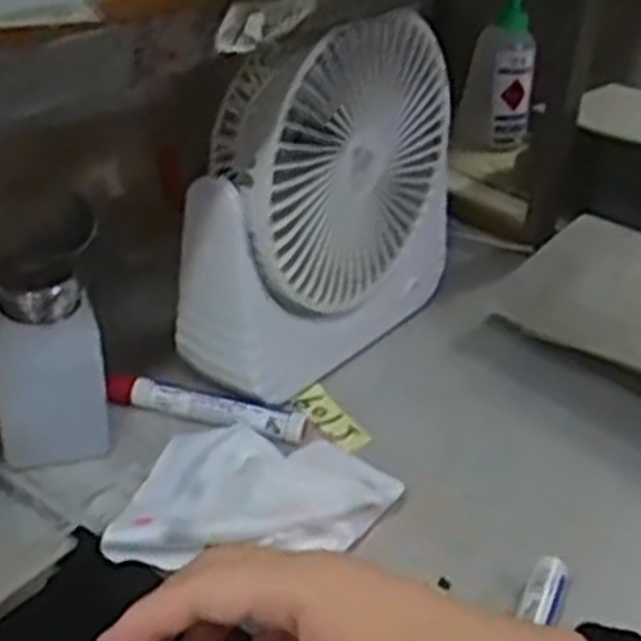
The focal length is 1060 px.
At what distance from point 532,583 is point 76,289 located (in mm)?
259

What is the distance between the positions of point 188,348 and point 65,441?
3.59 inches

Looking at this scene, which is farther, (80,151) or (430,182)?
(80,151)

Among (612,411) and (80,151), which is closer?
(612,411)

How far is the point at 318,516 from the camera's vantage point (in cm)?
49.6

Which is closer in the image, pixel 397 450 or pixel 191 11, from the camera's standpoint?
pixel 191 11

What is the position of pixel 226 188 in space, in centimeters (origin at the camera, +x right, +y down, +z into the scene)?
(-4.6, -6.4, 52.2)

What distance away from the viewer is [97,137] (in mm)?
798

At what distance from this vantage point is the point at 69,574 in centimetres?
48.0

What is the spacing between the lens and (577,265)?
0.676m

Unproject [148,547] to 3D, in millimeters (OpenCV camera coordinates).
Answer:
(-79, 104, 480)

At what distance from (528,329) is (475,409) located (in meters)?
0.061

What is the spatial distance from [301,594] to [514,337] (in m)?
0.338

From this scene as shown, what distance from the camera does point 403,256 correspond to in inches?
25.35

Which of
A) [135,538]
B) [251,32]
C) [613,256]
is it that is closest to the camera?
[251,32]

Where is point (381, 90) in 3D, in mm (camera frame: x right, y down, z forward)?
(33, -122, 567)

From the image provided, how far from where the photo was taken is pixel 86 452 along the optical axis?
1.784ft

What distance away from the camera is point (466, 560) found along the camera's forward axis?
1.649 feet

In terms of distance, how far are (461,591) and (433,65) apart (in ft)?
0.938

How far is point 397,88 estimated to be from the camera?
0.575 m

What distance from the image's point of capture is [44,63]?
356 millimetres

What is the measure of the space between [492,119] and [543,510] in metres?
0.470

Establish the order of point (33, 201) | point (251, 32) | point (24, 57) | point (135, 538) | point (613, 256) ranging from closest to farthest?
point (24, 57) < point (251, 32) < point (135, 538) < point (613, 256) < point (33, 201)
